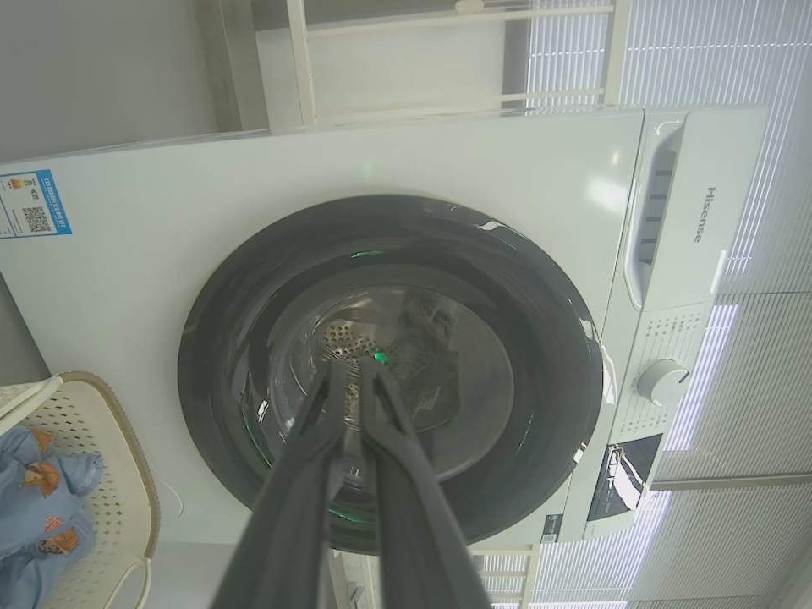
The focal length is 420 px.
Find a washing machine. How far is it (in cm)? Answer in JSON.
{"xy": [485, 250], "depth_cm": 40.8}
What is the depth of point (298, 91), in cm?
119.6
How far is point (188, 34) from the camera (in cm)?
104.1
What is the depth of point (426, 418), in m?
0.549
